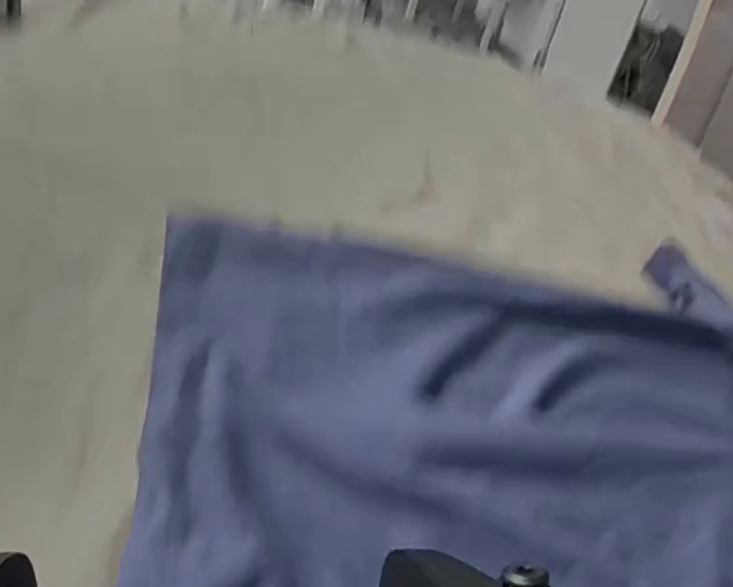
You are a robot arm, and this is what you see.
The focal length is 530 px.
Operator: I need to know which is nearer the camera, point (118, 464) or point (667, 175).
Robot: point (118, 464)
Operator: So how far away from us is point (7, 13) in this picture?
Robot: 23.4 inches
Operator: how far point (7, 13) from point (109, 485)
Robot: 30.2 inches
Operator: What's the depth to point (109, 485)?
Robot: 7.5 inches
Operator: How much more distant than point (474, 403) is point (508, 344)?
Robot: 1.8 inches
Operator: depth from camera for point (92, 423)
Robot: 8.1 inches
